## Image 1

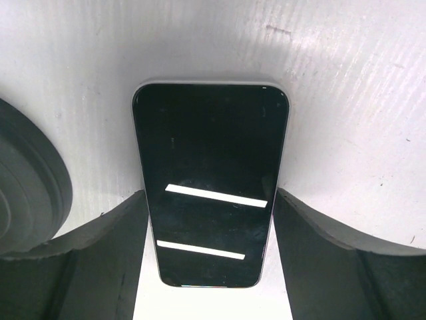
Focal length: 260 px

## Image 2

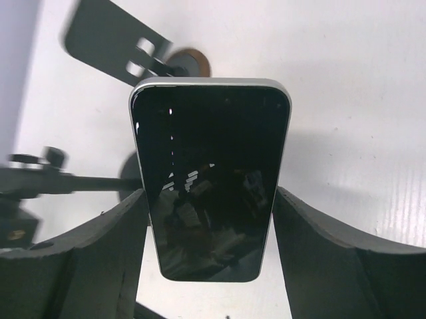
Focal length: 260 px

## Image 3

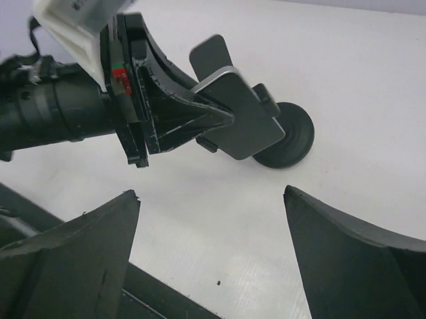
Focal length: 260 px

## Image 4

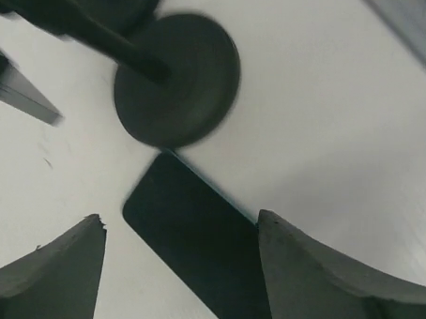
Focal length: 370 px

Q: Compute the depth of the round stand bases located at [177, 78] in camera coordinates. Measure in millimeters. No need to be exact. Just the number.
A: 283
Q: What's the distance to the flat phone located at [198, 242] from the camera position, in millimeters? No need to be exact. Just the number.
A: 269
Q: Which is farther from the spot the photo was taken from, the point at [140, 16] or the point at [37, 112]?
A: point at [140, 16]
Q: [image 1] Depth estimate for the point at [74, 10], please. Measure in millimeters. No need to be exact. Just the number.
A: 103
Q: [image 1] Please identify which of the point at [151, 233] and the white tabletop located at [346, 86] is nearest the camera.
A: white tabletop located at [346, 86]
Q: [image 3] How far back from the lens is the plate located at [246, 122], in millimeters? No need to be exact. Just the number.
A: 270
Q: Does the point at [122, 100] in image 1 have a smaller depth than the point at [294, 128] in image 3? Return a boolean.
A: true
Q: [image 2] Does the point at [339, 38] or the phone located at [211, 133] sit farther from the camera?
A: point at [339, 38]
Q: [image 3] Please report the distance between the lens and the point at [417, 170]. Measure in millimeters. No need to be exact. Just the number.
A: 391
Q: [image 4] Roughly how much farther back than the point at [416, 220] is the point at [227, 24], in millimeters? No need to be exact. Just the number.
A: 69
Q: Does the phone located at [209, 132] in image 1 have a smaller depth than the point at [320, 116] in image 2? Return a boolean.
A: true
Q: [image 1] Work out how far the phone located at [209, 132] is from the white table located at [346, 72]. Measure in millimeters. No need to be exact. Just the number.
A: 67
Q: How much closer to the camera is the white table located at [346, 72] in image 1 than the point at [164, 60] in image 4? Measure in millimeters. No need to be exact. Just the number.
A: 174
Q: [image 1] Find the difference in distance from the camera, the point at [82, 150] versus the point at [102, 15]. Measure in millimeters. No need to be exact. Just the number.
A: 31
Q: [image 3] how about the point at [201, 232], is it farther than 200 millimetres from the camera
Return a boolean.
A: true
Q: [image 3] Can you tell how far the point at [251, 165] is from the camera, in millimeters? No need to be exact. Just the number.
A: 444
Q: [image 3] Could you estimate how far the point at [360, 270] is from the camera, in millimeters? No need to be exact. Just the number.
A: 74
